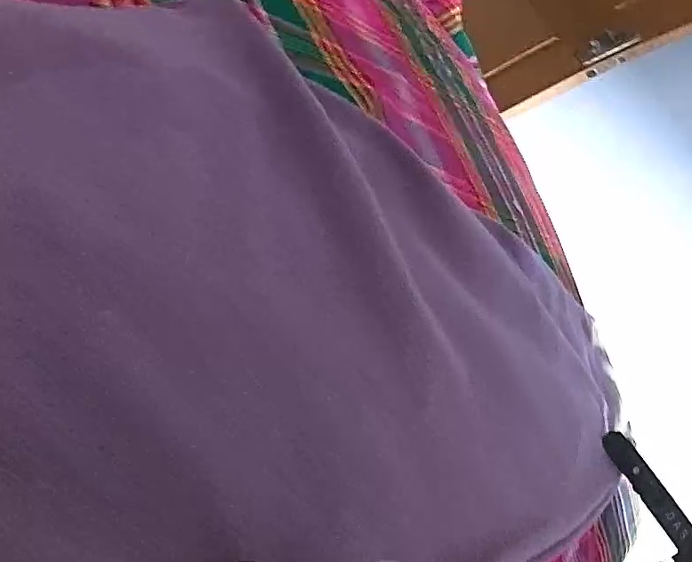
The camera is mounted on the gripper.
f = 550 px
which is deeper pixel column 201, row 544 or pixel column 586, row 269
Pixel column 586, row 269 is more distant.
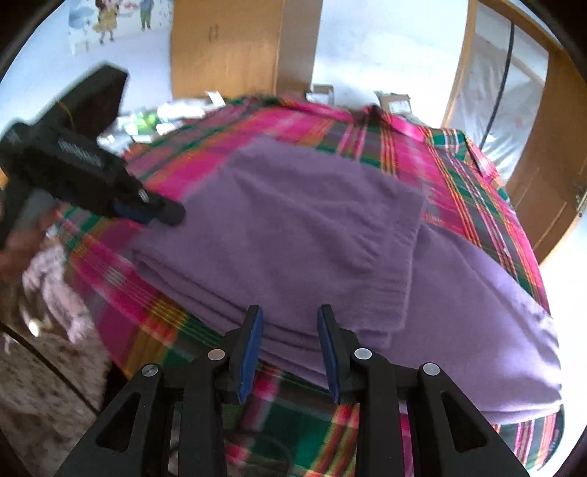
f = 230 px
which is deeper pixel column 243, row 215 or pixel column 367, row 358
Pixel column 243, row 215 is more distant.
